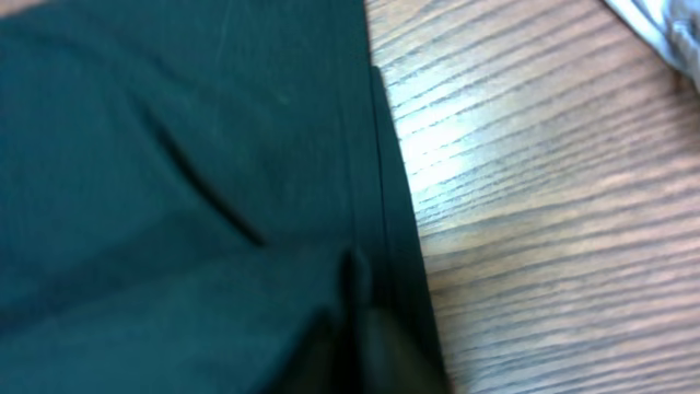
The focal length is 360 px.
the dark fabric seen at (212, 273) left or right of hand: Left
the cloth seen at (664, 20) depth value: 6.0 inches
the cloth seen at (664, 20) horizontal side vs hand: Right
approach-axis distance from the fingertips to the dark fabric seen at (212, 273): 3.7 inches
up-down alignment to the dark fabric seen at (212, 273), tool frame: 2.1 inches down
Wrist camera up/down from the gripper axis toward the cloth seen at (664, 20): Up
